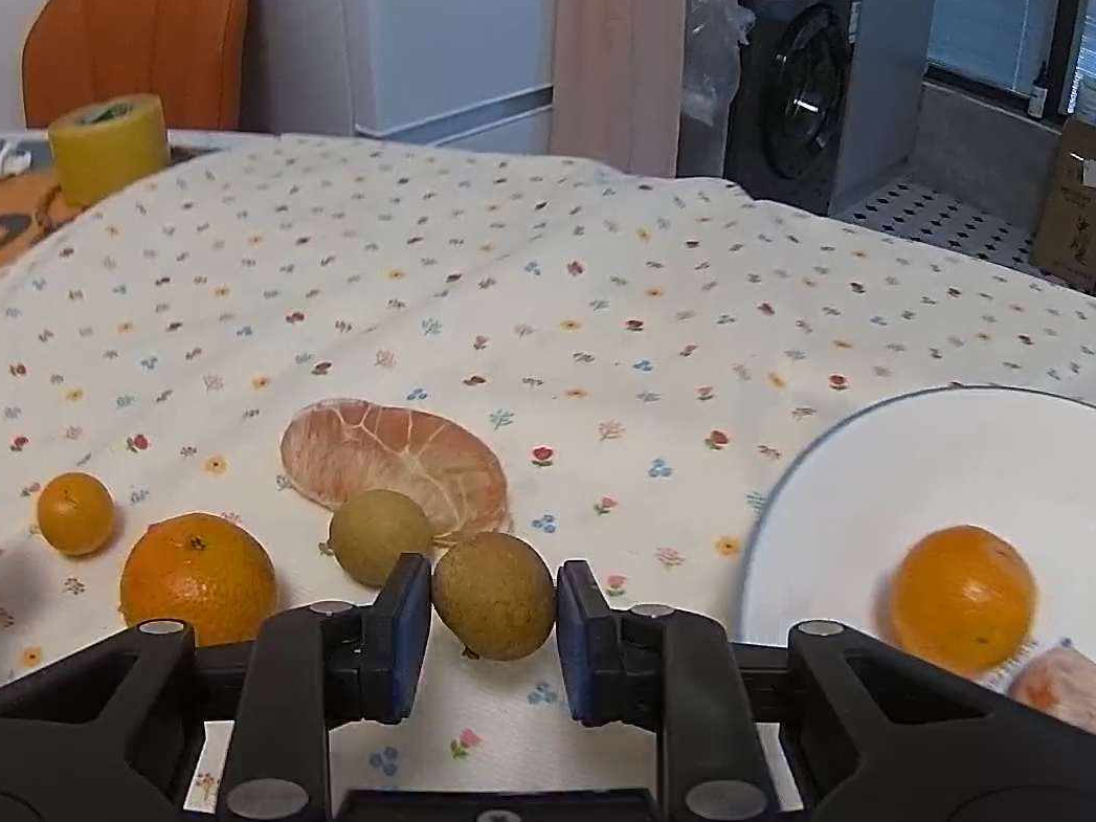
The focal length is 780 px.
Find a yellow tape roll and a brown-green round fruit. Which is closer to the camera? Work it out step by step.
Yellow tape roll: at (112, 142), depth ≈ 42.4 cm
Brown-green round fruit: at (380, 526), depth ≈ 19.9 cm
Depths: 19.9 < 42.4
Closer to the camera: brown-green round fruit
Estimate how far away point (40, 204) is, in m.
0.441
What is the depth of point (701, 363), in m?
0.283
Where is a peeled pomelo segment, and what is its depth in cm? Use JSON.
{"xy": [339, 449], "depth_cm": 23.2}
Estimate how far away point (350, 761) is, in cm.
16.6
